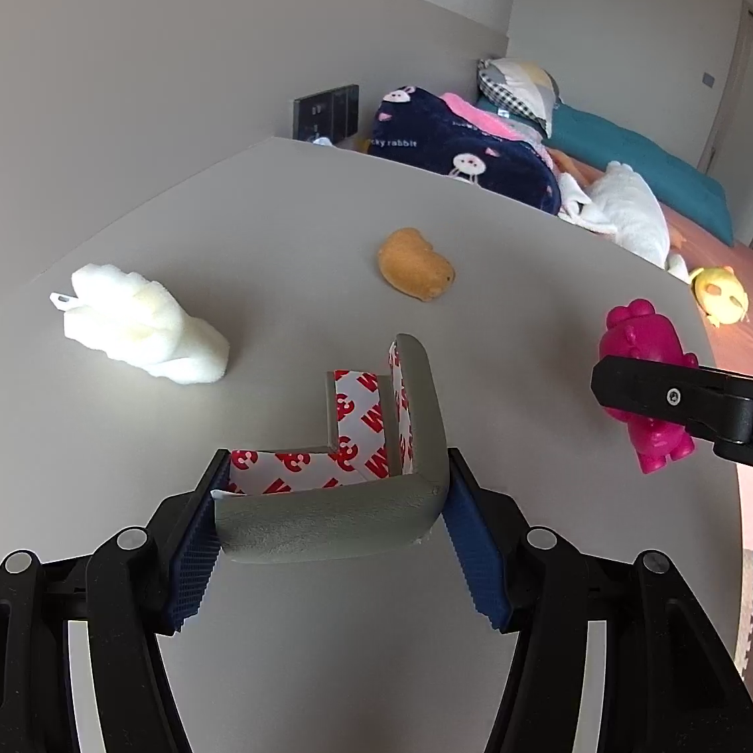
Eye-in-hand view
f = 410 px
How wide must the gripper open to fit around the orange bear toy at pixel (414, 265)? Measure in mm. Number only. 44
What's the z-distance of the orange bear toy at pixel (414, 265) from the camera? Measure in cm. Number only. 21.8
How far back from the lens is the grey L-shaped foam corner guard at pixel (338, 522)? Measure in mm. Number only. 87
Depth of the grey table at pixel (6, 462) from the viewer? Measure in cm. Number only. 14.1
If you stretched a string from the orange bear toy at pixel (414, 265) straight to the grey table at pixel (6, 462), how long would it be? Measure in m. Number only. 0.235
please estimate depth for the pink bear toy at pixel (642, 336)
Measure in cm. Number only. 11.9
